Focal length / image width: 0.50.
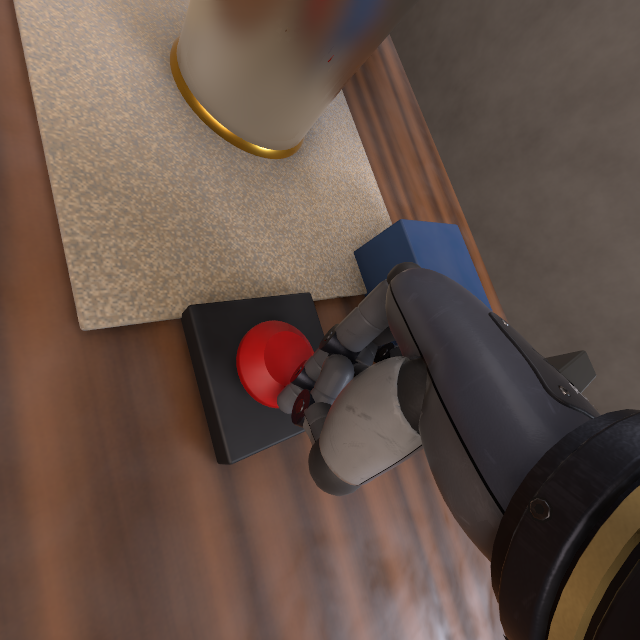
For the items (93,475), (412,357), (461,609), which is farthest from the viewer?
(461,609)

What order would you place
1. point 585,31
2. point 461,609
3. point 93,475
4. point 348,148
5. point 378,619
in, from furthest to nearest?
point 585,31
point 348,148
point 461,609
point 378,619
point 93,475

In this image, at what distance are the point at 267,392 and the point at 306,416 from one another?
0.04 m

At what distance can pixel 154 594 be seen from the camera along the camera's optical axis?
0.484 feet

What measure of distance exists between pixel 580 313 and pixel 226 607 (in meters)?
1.60

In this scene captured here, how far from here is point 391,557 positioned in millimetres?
226

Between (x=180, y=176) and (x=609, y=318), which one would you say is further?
(x=609, y=318)

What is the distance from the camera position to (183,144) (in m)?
0.23

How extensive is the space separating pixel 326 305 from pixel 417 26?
206.8 centimetres

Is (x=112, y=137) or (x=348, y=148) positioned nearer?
(x=112, y=137)

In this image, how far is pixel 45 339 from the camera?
153 mm

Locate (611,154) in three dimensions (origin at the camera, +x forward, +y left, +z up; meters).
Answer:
(1.196, -1.043, 0.592)

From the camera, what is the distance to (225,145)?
247 mm

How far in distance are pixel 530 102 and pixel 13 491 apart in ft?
6.00

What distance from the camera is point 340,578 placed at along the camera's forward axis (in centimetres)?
20.0

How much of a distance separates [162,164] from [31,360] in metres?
0.14

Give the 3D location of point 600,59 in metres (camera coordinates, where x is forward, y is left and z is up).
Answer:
(1.184, -0.993, 0.922)

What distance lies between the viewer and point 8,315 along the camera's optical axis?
0.15 m

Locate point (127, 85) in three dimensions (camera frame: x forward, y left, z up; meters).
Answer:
(0.214, 0.123, 0.150)

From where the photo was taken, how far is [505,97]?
1419 mm

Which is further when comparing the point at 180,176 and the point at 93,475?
the point at 180,176

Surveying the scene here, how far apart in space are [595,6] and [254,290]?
176.1 cm

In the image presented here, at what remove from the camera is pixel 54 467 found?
0.14 meters
